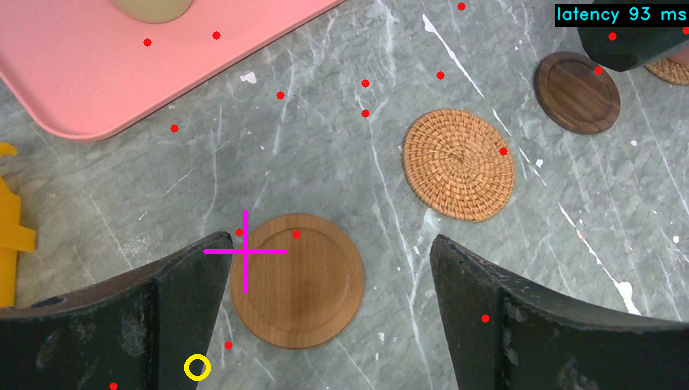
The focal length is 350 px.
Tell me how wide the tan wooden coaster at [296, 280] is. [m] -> Something like 0.089 metres.
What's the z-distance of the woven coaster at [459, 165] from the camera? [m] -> It's 0.289 metres away.
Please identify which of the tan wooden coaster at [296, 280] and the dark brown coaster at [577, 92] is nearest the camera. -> Pretty sure it's the tan wooden coaster.
